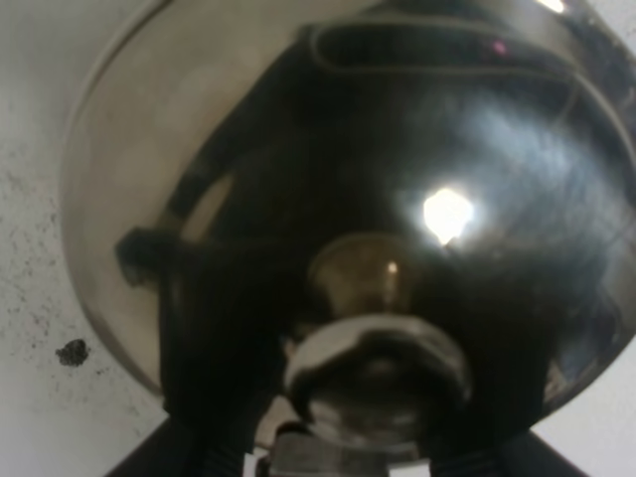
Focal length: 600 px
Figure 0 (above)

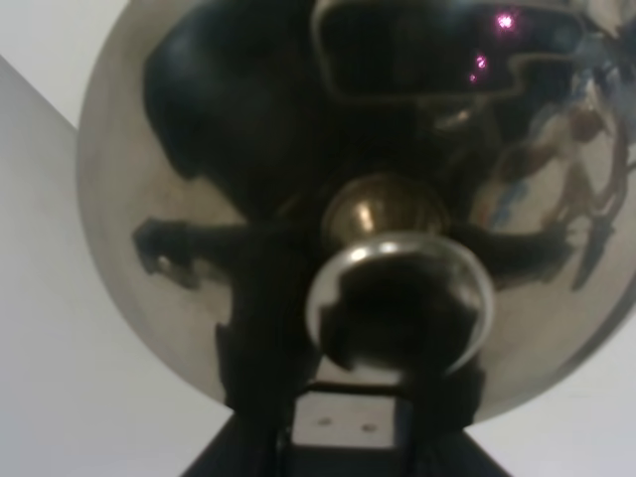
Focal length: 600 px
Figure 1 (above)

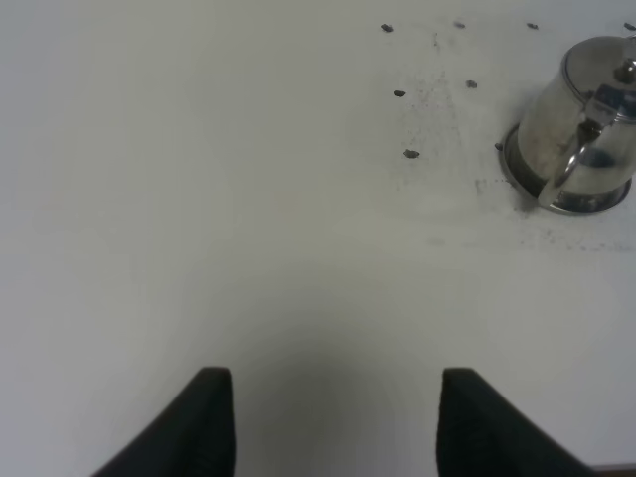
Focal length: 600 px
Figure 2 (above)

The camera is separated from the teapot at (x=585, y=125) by 0.369m.
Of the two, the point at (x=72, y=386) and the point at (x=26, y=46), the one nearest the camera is the point at (x=72, y=386).
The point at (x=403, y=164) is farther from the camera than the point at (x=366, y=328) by 0.072m.
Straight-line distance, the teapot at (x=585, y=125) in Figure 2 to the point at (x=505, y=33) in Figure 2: 0.194m.
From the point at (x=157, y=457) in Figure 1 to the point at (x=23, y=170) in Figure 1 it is 0.180m.
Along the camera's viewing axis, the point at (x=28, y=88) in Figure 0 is 0.155m out.
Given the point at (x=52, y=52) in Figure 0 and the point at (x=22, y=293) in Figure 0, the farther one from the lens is the point at (x=22, y=293) in Figure 0.
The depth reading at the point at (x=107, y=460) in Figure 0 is 0.208m.
